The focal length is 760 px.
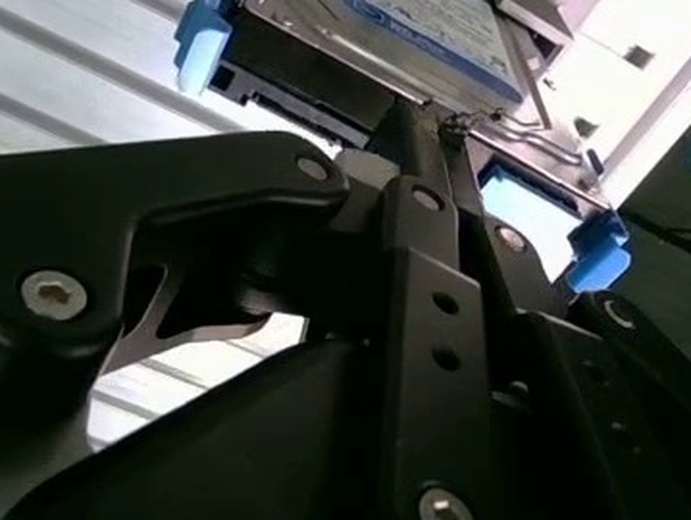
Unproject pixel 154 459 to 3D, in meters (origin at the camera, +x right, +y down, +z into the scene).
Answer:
(-0.016, 0.017, 0.068)

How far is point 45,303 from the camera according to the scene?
0.07 meters

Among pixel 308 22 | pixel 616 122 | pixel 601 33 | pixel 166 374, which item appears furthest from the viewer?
pixel 166 374

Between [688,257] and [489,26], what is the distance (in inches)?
49.19

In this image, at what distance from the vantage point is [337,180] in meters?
0.11

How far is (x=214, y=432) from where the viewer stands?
7.3 cm

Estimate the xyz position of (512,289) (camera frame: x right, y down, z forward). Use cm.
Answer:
(2.4, 0.4, 10.9)

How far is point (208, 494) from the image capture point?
67mm

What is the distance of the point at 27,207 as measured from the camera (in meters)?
0.08

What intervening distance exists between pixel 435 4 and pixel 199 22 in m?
0.10

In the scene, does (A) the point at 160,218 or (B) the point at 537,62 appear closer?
(A) the point at 160,218

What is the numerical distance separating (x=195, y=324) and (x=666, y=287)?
143.1 cm

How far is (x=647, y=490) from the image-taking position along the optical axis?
0.249 feet

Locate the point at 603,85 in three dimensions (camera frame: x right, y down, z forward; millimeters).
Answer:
(114, -77, 328)

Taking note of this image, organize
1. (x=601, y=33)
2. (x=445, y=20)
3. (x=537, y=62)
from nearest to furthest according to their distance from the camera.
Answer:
1. (x=445, y=20)
2. (x=537, y=62)
3. (x=601, y=33)

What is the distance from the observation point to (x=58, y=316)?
0.236 ft

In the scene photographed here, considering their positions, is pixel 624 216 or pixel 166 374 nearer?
pixel 166 374

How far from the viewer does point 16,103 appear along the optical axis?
0.34m

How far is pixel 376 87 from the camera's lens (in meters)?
0.17

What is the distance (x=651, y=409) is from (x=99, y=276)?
2.91 inches

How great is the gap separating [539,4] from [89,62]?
0.633ft

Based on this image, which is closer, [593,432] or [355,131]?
[593,432]
